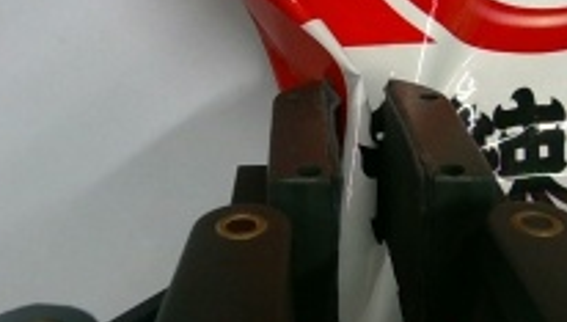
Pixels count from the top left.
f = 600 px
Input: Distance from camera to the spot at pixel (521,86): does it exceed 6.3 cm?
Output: yes
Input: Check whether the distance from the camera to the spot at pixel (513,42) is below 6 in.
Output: yes
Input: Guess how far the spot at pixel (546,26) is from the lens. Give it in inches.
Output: 4.5 in
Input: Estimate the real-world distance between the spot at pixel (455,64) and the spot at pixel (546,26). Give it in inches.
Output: 0.9 in
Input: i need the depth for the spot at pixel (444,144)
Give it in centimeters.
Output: 7.9 cm
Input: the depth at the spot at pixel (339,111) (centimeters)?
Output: 9.7 cm
